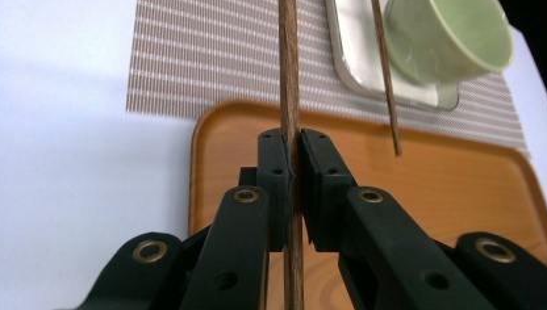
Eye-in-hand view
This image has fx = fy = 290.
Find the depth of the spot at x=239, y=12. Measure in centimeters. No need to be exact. Looks like 21 centimeters.
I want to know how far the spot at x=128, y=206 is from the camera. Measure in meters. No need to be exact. I'd estimate 0.14 meters.
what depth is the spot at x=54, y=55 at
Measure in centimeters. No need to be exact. The depth is 15 centimeters.
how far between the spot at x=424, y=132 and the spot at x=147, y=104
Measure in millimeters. Just about 221 millimeters.
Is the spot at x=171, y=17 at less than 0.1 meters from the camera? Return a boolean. false
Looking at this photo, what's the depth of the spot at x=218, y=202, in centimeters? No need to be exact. 16 centimeters from the camera.
